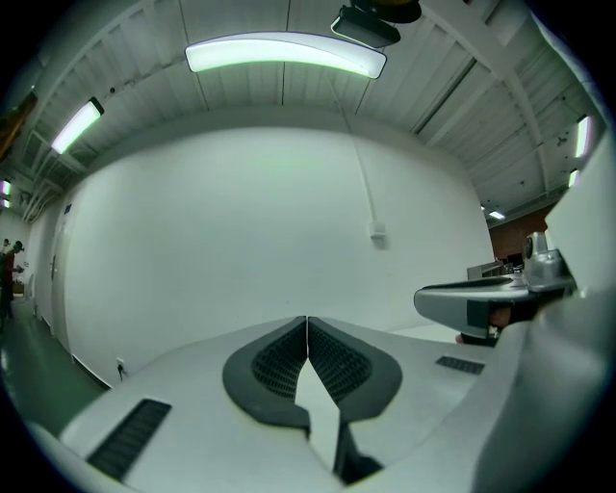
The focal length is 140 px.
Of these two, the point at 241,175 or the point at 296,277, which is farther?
the point at 241,175

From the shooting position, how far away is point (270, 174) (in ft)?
2.644

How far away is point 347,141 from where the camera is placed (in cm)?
98.9

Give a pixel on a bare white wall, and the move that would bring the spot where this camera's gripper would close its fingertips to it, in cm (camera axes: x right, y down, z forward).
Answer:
[240,240], offset (-34.2, -8.1, 57.8)

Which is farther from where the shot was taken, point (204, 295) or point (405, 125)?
point (405, 125)

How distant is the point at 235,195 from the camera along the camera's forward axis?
0.742 meters

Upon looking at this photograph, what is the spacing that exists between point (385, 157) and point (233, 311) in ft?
4.889

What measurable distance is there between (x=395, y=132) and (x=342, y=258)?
1546mm

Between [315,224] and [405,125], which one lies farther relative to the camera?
[405,125]

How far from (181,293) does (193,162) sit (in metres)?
0.837

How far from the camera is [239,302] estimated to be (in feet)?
2.014

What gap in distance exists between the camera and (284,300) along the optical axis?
646 millimetres

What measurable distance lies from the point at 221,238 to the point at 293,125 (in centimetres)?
100.3

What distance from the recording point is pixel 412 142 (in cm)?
119.8

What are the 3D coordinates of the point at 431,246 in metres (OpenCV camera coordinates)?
(0.896, 0.009, 0.864)

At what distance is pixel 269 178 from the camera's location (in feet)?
2.620

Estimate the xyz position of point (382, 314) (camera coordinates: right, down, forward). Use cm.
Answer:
(40.7, 37.2, 69.4)

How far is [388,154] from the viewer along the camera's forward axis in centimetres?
103.2
